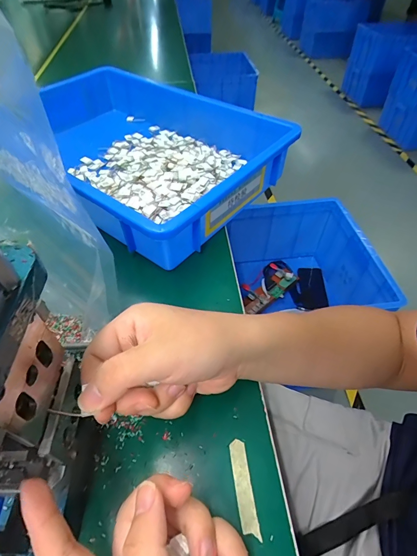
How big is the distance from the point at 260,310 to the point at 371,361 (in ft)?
2.067

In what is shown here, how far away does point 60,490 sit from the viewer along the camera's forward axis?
210mm

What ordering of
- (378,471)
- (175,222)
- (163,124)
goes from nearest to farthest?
(175,222) → (378,471) → (163,124)

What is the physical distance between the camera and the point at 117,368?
7.66 inches

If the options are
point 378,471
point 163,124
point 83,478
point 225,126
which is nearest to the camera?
point 83,478

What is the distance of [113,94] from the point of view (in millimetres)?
617

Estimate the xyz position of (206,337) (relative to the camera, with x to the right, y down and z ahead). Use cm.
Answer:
(-0.1, 4.0, 21.6)

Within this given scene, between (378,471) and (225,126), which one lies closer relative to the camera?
(378,471)

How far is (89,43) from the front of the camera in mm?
1455

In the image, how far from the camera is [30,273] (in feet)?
0.496

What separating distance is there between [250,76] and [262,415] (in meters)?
1.535

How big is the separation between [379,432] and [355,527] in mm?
125

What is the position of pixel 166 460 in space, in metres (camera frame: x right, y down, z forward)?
(-0.033, 0.145, 0.253)

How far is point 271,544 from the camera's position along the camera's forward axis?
21.9 centimetres

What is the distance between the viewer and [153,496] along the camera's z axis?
17.7 cm

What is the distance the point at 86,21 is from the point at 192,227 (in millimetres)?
1485

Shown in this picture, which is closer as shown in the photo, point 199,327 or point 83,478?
point 199,327

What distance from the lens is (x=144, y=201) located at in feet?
1.408

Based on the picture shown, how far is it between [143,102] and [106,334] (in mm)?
515

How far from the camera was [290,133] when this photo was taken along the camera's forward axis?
44.7 cm

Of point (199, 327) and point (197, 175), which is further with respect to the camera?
point (197, 175)

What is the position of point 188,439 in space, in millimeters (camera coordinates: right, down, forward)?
(-16, 133, 261)

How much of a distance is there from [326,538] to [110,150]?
0.628 meters
